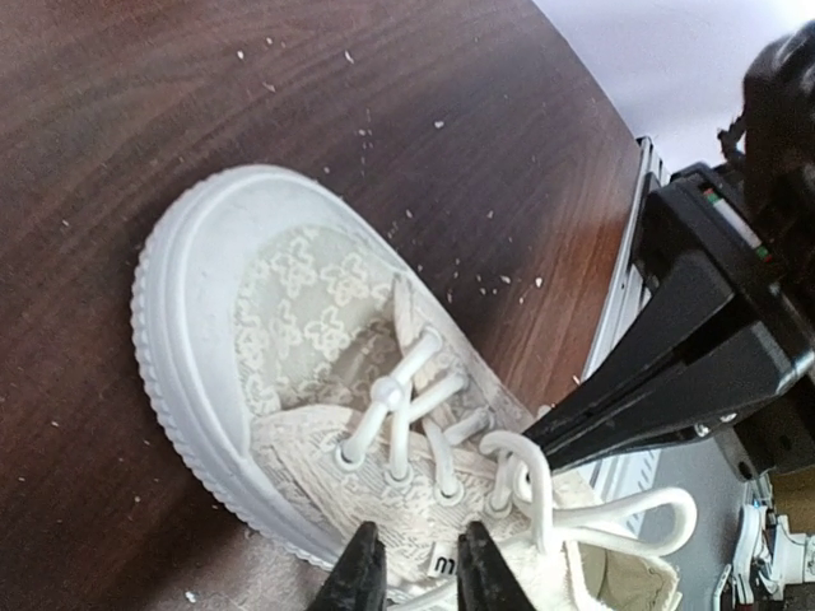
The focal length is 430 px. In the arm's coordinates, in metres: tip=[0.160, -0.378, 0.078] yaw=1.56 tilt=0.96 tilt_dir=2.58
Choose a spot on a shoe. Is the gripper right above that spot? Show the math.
Shoe: at (306, 331)
Where the gripper would land: (311, 511)
Gap right in the picture ~ -0.021 m
Gap up in the picture ~ 0.057 m
Picture right, in the arm's axes = (cos(yaw), sin(yaw)) = (cos(1.56), sin(1.56)) = (0.011, 1.000)
Picture up, in the arm's axes = (-sin(yaw), cos(yaw)) = (-1.000, 0.011)
Move = gap right * picture right + gap up * picture up = -0.021 * (0.011, 1.000) + 0.057 * (-1.000, 0.011) = (-0.057, -0.020) m
Target = tip + move = (0.160, -0.378) + (-0.057, -0.020) = (0.103, -0.398) m
Distance to move = sqrt((-0.057)**2 + (-0.020)**2) = 0.060 m
Lined up (within 0.02 m)? 0.060 >= 0.02, so no
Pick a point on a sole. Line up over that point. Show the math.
Sole: at (154, 332)
Where the gripper would land: (311, 511)
Gap right in the picture ~ -0.065 m
Gap up in the picture ~ 0.048 m
Picture right, in the arm's axes = (cos(yaw), sin(yaw)) = (cos(1.56), sin(1.56)) = (0.011, 1.000)
Picture up, in the arm's axes = (-sin(yaw), cos(yaw)) = (-1.000, 0.011)
Move = gap right * picture right + gap up * picture up = -0.065 * (0.011, 1.000) + 0.048 * (-1.000, 0.011) = (-0.049, -0.064) m
Target = tip + move = (0.160, -0.378) + (-0.049, -0.064) = (0.111, -0.442) m
Distance to move = sqrt((-0.049)**2 + (-0.064)**2) = 0.081 m
Lined up already (within 0.02 m)? 0.081 >= 0.02, so no
